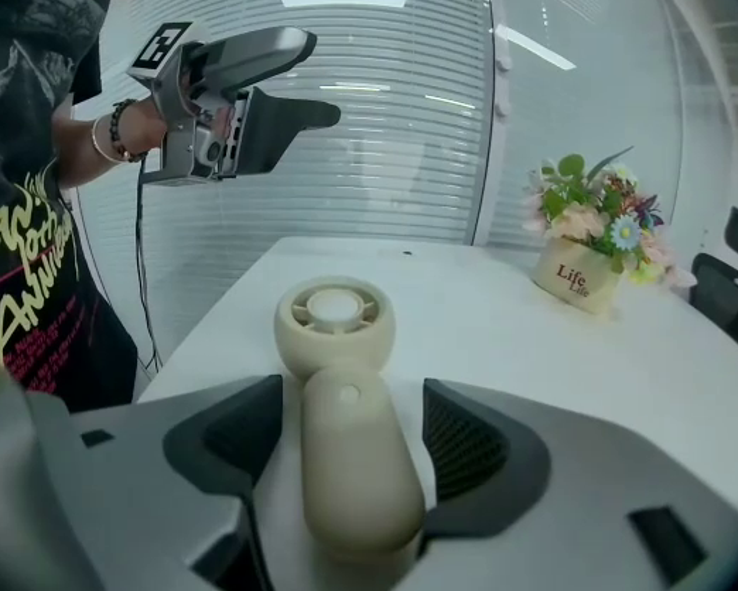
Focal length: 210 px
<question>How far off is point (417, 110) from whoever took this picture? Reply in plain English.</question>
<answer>The camera is separated from point (417, 110) by 0.300 metres.</answer>
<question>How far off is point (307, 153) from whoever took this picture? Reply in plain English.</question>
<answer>The camera is separated from point (307, 153) by 0.332 metres.</answer>
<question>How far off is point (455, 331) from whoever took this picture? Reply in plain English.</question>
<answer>The camera is separated from point (455, 331) by 0.180 metres.</answer>
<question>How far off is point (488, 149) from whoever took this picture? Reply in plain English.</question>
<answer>The camera is separated from point (488, 149) by 0.327 metres.</answer>
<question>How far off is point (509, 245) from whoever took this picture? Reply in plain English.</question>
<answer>The camera is separated from point (509, 245) by 0.426 metres.</answer>
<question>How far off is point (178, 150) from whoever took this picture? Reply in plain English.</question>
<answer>The camera is separated from point (178, 150) by 0.108 metres.</answer>
